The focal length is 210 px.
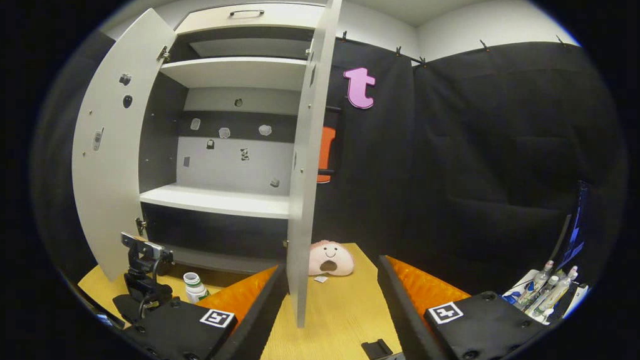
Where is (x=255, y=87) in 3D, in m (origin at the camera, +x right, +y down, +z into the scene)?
(-0.284, -0.450, 0.752)

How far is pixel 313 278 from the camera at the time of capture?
0.733 meters

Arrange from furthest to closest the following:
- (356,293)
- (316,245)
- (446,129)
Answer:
1. (446,129)
2. (316,245)
3. (356,293)

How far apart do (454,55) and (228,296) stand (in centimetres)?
155.1

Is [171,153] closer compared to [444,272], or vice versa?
[171,153]

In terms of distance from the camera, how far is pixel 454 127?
0.904 metres

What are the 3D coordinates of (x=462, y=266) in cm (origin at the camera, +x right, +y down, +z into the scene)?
(75.0, 52.4, 77.0)

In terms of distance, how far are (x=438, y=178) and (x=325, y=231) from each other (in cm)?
73.3

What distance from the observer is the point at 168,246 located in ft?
1.696

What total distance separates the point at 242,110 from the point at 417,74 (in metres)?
1.189

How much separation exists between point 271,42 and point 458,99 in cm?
102.9

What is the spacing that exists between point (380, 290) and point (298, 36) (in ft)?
3.656

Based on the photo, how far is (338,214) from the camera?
3.666 ft

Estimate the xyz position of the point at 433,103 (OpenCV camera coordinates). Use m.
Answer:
(0.705, -0.542, 1.021)

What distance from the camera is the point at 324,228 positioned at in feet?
3.650

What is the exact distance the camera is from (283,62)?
1.607ft

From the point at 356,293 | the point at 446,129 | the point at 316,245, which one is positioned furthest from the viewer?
the point at 446,129

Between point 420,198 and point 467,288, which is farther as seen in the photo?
point 420,198

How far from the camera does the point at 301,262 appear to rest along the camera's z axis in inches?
10.83

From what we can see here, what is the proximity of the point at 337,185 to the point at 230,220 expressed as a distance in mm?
599

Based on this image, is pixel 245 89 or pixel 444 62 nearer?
pixel 245 89

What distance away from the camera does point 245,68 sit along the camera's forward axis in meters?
0.527

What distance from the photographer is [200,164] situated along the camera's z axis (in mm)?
742
